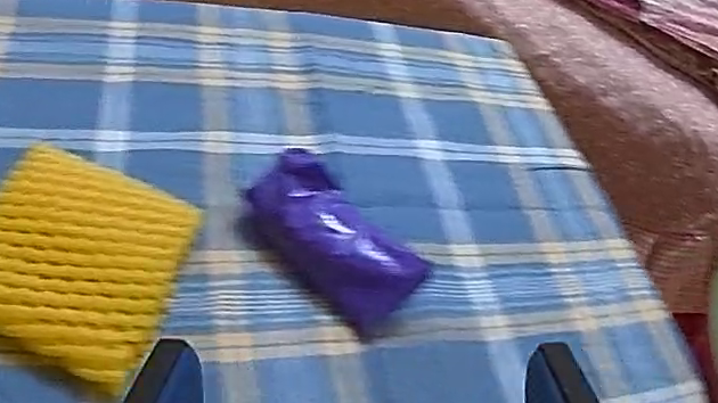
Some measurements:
<question>Using the camera axes x right, y down, z forward, what are the x, y, z coordinates of the purple wrapper in millimetres?</question>
<answer>(-13, 23, 261)</answer>
